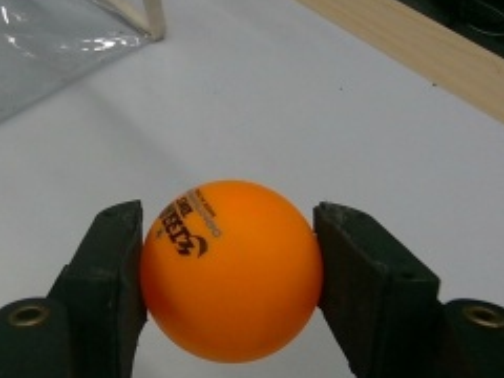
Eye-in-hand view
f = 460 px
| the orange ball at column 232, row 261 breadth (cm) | 3 |
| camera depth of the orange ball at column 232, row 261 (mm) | 74 |
